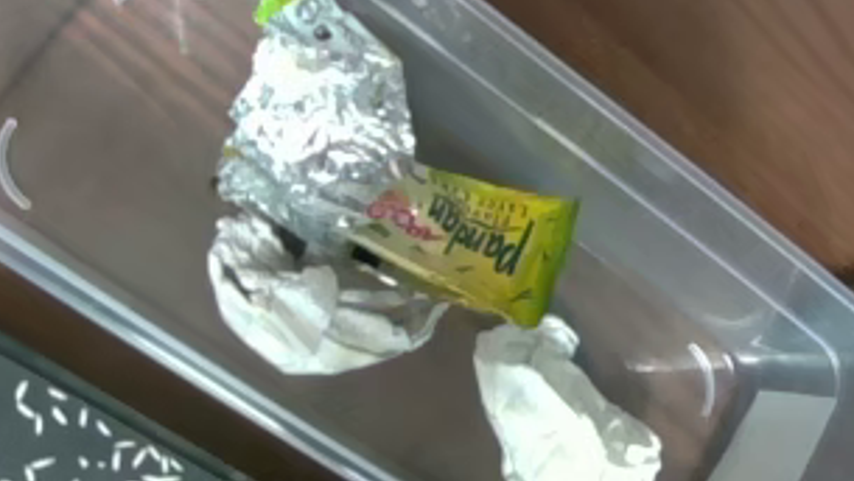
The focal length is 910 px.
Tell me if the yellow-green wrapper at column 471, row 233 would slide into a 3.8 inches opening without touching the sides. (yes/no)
yes
